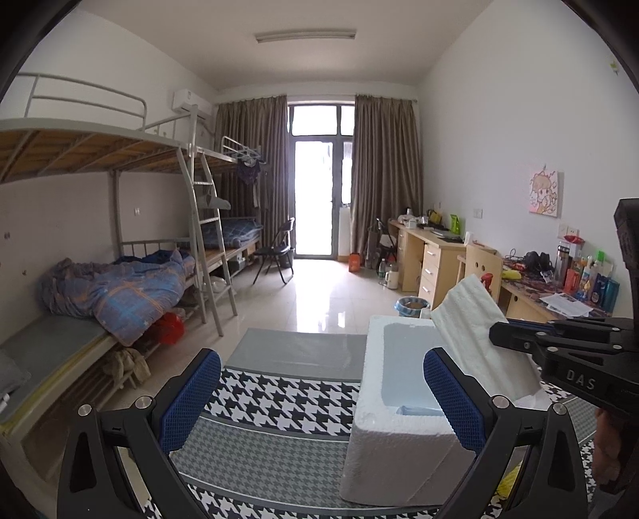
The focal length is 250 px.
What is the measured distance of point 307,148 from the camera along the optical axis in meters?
3.61

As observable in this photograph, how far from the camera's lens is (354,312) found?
7.572ft

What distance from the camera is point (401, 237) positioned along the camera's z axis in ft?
9.46

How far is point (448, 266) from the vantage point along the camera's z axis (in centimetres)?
175.7

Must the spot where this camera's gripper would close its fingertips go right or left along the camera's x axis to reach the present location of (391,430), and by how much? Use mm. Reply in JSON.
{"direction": "right", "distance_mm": 47}

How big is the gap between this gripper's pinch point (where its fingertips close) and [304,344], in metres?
0.40

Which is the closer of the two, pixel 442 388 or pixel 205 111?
pixel 442 388

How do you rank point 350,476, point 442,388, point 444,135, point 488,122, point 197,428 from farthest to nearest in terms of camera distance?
point 444,135 > point 488,122 > point 197,428 > point 350,476 > point 442,388

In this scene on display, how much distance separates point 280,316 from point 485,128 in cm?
266.0

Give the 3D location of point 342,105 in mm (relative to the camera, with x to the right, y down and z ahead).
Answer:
(336, -2840, 3319)

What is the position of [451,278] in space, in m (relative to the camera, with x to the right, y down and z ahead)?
(1.036, 0.005, 1.782)

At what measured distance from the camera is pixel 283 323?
2.08 m

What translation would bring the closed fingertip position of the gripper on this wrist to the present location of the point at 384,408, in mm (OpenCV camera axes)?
(45, 58, 24)

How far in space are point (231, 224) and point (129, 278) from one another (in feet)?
7.91

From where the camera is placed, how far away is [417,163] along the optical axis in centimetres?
338.3

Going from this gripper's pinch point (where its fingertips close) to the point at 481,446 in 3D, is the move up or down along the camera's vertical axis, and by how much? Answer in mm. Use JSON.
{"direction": "down", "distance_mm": 19}

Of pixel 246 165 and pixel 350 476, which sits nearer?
pixel 350 476

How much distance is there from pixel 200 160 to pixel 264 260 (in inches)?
72.92

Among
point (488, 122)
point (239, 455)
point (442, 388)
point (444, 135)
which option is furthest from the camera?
point (444, 135)

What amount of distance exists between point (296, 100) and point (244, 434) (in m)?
4.28

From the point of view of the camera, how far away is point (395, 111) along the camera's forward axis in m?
3.16

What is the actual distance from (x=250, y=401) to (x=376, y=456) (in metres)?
0.27

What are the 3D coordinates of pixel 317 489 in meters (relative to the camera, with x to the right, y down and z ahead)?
(-0.005, 0.246, 0.209)

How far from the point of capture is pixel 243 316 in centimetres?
218.1

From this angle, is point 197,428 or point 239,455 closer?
point 239,455

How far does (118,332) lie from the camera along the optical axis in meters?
0.88

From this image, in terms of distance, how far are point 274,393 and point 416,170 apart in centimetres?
390.6
